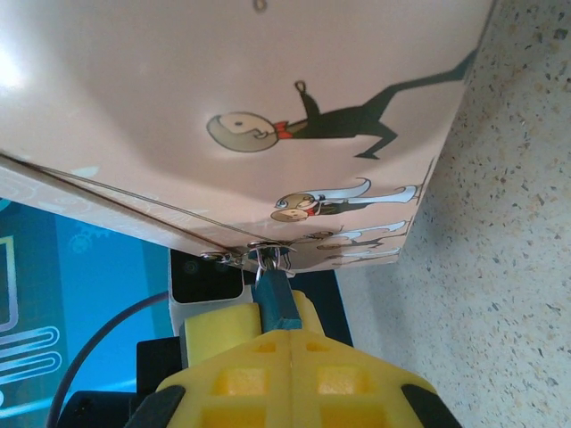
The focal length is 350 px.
The padlock near <275, 299> is at a depth of 0.120 meters.
Taking depth into account, the padlock near <275, 299> and the surface at <458, 200> are 0.124 meters apart.
Between the surface at <458, 200> and the surface at <542, 163>, the lens is nearest to the surface at <542, 163>.
Of the surface at <530, 106> and the surface at <501, 177>, the one nearer the lens is the surface at <530, 106>.
The estimated distance from the surface at <168, 345> to the surface at <552, 97> is 0.195 meters.
From where the picture was taken, the surface at <552, 97> is about 0.116 meters away.
When the surface at <168, 345> and the surface at <29, 347> are compared by distance to the camera, the closer is the surface at <168, 345>.
